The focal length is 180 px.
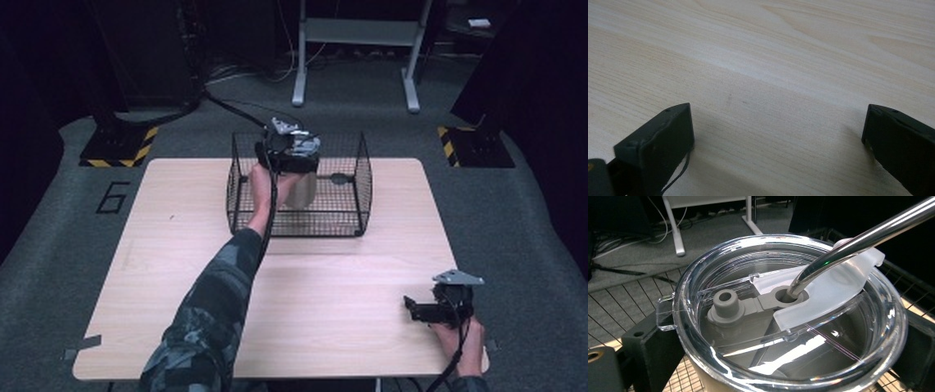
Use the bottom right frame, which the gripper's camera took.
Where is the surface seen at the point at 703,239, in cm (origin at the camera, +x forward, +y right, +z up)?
(172.7, -57.1, 53.3)

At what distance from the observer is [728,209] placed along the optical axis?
6.950ft

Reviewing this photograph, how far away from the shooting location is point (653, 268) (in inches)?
55.58

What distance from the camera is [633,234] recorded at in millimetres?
1530

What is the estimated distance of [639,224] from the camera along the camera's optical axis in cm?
143.3

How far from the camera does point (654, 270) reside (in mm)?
1392

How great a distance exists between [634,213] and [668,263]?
441 mm

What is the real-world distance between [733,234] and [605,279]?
3.685 ft

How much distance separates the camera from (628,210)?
1.351 m

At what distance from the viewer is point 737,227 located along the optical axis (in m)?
1.930

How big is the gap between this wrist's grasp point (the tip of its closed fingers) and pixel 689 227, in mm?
2063

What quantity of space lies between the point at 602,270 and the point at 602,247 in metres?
0.363

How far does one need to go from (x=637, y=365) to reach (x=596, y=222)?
6.845 ft

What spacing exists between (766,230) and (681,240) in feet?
2.811

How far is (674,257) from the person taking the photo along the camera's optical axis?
4.984 ft

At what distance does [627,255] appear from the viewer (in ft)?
4.935

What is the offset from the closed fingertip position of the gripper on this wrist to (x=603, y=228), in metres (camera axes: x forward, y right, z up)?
(1.426, -1.385, 0.584)

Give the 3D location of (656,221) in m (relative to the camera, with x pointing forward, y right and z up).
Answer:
(1.736, -1.037, 0.724)

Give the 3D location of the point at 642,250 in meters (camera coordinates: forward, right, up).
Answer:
(1.556, -1.052, 0.381)

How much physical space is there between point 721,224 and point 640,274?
100.2 cm
